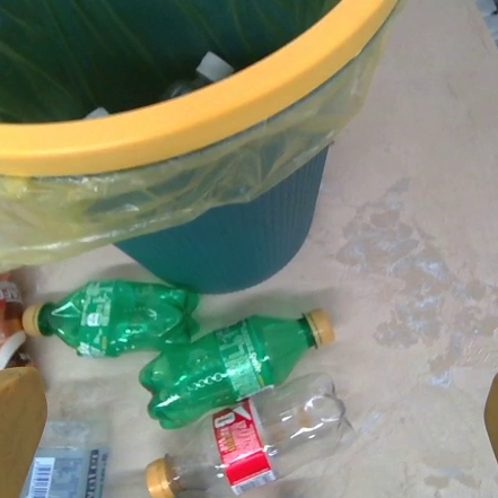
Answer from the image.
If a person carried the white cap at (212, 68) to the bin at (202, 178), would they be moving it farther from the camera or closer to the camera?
closer

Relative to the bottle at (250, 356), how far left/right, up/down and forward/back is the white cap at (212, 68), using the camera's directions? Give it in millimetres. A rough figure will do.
35 mm to the left, 244 mm up, 61 mm forward

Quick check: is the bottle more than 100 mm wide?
nope

